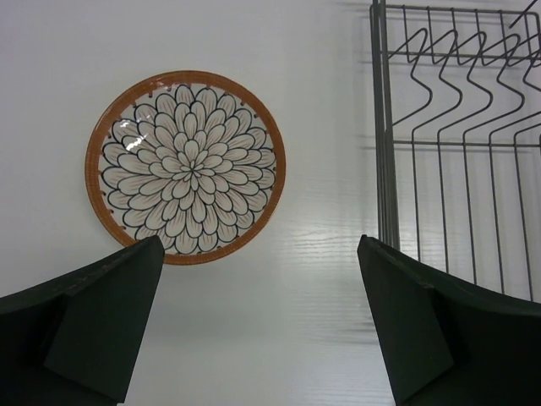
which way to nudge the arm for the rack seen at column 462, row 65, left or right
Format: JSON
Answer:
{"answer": "right"}
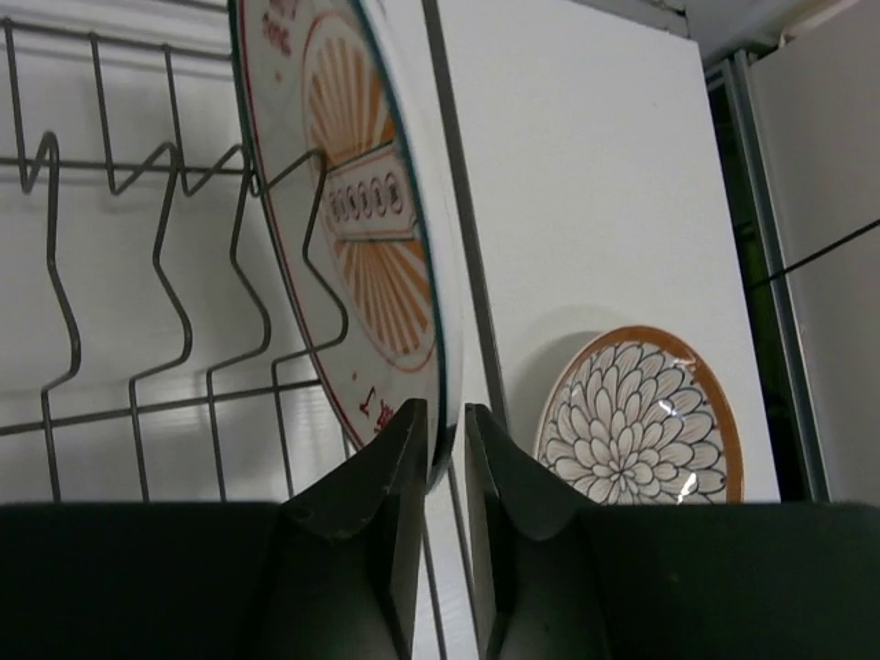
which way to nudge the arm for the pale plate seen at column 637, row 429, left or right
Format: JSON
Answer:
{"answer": "right"}
